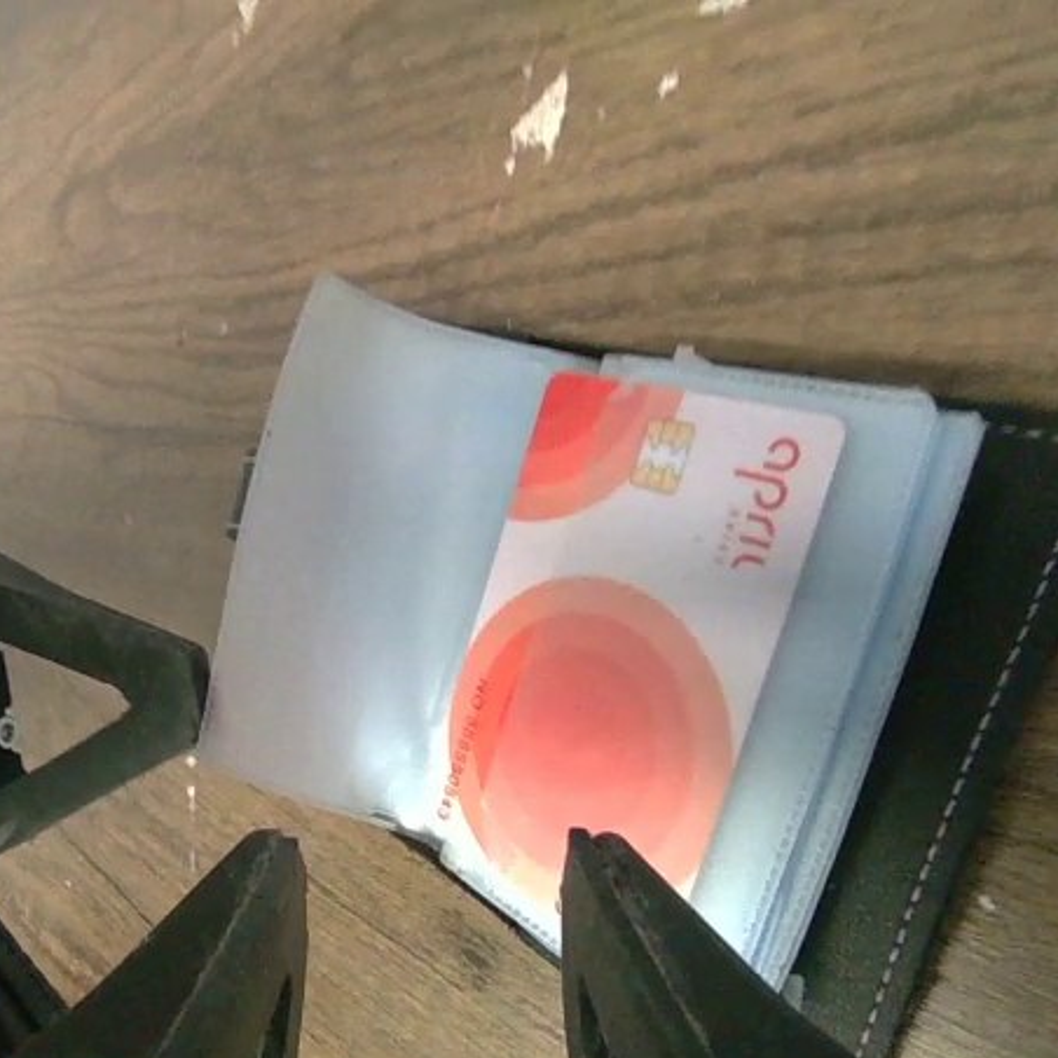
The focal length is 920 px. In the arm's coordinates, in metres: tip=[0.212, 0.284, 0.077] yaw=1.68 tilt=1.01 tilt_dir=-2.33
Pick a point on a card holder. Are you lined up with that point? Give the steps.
Card holder: pixel (1049, 469)
Going straight down, the gripper lands at: (698, 871)
Error right in the picture ≈ 0.049 m
Error up in the picture ≈ 0.050 m
Picture right, in the arm's axes = (cos(yaw), sin(yaw)) = (cos(1.68), sin(1.68)) = (-0.109, 0.994)
Picture up, in the arm's axes = (-sin(yaw), cos(yaw)) = (-0.994, -0.109)
Move = error right · picture right + error up · picture up = 0.049 · (-0.109, 0.994) + 0.050 · (-0.994, -0.109) = (-0.055, 0.043) m
Goal = tip + move = (0.212, 0.284) + (-0.055, 0.043) = (0.157, 0.327) m
Length of the move = √((-0.055)² + 0.043²) = 0.070 m
Lined up (within 0.02 m)? 0.070 ≥ 0.02, so no
